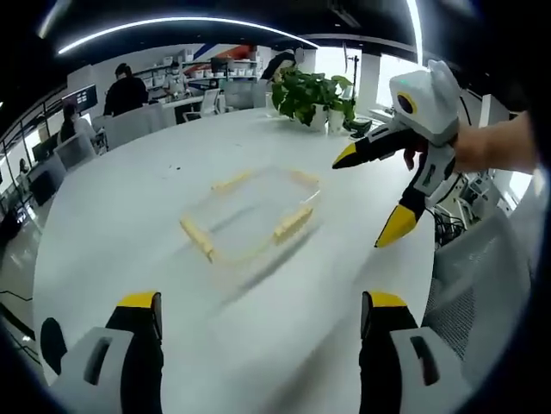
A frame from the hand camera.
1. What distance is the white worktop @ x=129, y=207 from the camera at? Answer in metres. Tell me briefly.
The white worktop @ x=129, y=207 appears at a camera distance of 0.312m.
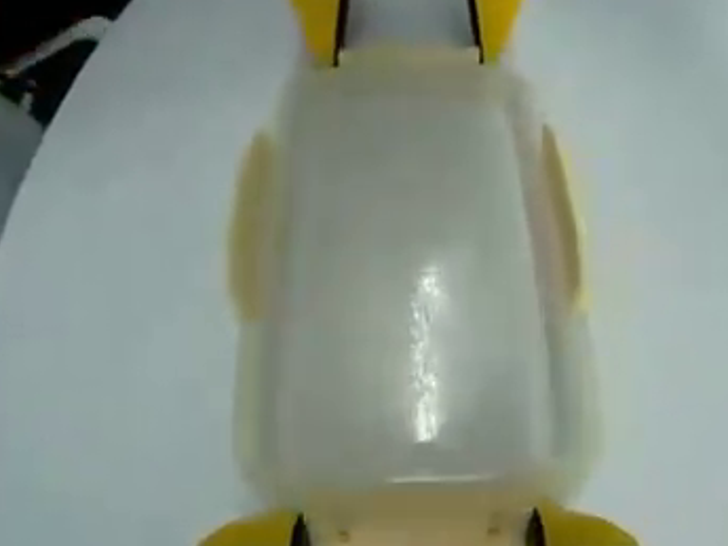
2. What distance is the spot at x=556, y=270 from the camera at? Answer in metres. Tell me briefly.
The spot at x=556, y=270 appears at a camera distance of 0.143m.
